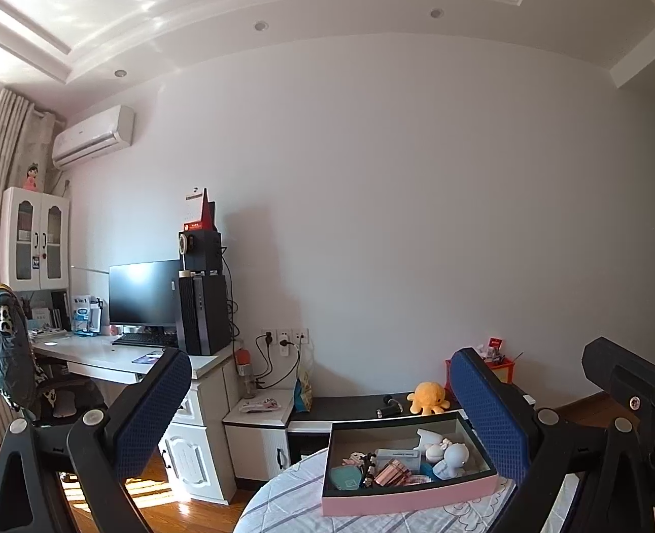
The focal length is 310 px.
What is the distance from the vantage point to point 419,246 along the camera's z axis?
5.279 feet

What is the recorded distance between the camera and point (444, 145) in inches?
63.50

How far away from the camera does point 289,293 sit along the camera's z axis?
5.410ft

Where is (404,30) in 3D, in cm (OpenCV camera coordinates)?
(52.2, -153.9, 158.0)

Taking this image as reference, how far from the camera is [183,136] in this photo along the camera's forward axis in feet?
5.691

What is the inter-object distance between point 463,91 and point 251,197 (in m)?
1.469

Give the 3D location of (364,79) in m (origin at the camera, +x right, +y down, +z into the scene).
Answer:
(0.230, -1.132, 1.652)

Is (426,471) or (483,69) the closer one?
(426,471)

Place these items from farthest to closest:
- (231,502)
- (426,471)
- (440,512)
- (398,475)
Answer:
(231,502) → (426,471) → (398,475) → (440,512)

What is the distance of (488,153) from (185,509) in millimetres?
2502

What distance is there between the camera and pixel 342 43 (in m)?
1.661

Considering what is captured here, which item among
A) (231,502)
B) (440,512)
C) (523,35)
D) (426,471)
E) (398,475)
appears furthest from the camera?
(523,35)

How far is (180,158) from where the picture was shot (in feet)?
5.677

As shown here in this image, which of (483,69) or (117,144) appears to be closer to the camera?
(483,69)

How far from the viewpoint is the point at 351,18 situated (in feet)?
4.826

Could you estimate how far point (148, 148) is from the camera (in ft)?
5.767

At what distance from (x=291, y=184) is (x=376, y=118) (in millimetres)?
627

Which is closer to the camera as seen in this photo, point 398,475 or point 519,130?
point 398,475

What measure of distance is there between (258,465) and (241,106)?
6.570 feet

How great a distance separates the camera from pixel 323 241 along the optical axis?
5.397 feet

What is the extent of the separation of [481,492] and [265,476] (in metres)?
1.228

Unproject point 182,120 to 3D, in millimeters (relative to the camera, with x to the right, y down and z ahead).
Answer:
(-952, -962, 1740)

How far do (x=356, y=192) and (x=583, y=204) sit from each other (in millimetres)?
1547
